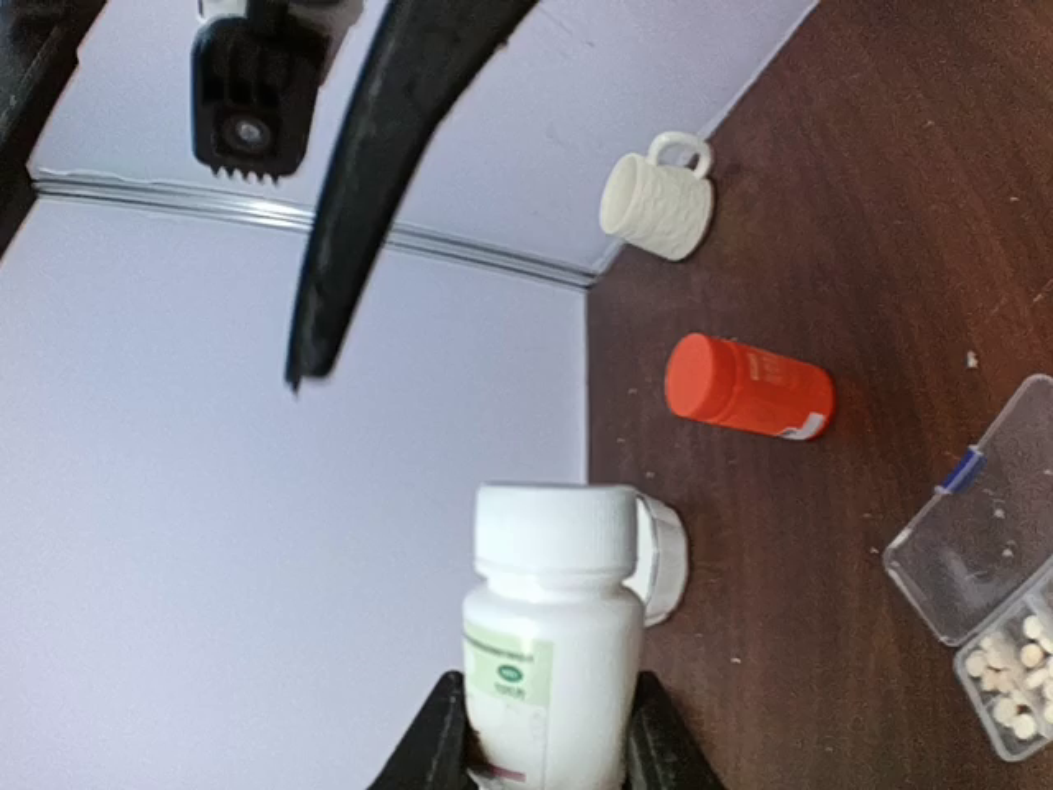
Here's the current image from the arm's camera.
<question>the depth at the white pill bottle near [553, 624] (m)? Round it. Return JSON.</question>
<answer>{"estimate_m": 0.07}</answer>
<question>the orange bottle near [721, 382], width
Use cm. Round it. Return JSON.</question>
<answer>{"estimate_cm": 5}</answer>
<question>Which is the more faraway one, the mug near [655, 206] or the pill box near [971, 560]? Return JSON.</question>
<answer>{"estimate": "mug"}</answer>
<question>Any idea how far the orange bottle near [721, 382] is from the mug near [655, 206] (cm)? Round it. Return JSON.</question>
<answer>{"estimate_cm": 26}</answer>
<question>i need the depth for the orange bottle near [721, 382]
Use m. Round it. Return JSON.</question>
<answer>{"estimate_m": 0.31}</answer>
